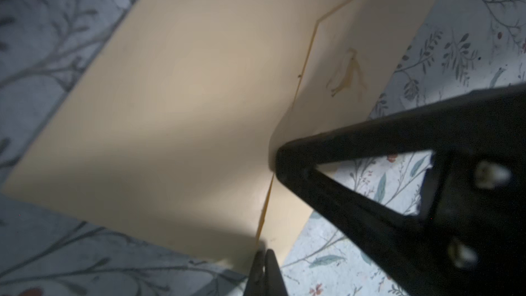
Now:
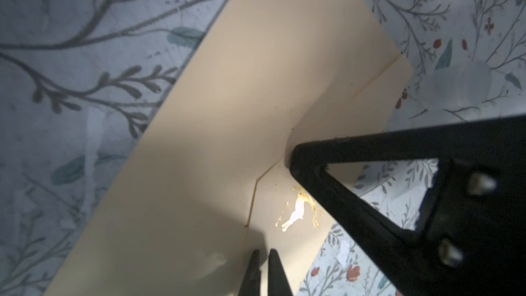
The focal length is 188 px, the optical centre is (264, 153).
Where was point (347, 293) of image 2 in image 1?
[386, 174]
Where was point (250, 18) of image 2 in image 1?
out of view
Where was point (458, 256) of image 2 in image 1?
on the gripper
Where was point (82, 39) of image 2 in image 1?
out of view
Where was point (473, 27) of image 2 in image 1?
out of view
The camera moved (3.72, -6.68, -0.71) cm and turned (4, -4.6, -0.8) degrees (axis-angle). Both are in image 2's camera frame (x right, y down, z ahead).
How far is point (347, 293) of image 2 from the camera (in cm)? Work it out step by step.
Match in image 1: (386, 174)
Lens distortion: small, but non-square pixels can throw off triangulation
Depth by eye: about 12.9 cm
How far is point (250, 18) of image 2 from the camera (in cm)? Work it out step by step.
Match in image 1: out of view, so can't triangulate
Depth by eye: about 8.5 cm
